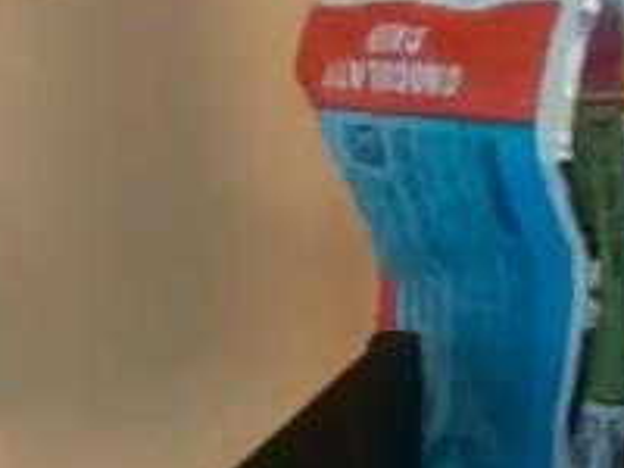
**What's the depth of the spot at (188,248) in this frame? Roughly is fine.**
15 centimeters

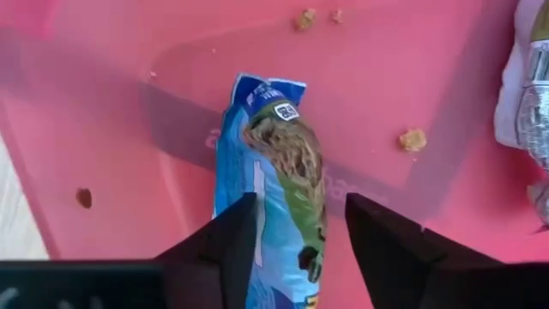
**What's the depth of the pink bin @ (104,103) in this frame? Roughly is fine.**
11 centimeters

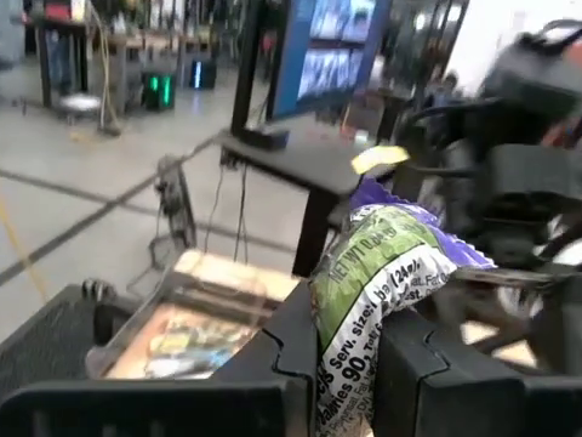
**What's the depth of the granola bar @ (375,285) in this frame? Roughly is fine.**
8 centimeters

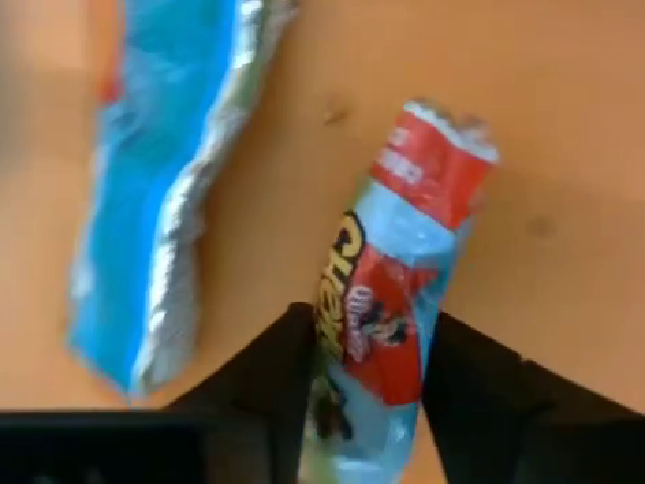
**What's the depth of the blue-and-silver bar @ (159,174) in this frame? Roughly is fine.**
10 centimeters

